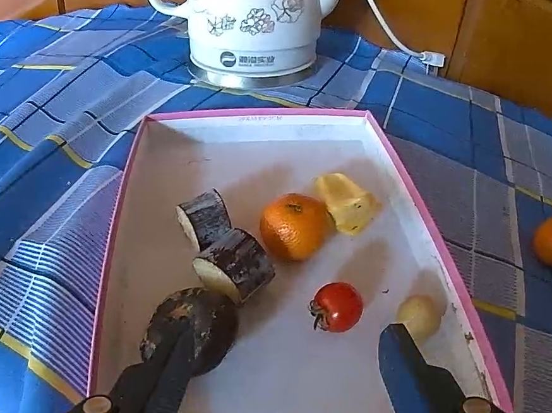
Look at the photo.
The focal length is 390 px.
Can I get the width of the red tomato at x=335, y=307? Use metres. I'd estimate 0.027 metres.
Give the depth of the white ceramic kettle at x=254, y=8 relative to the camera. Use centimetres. 33.4 centimetres or so.
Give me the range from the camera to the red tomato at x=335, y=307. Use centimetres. Around 19.0 centimetres.
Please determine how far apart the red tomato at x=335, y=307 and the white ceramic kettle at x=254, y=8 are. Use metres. roughly 0.297 metres
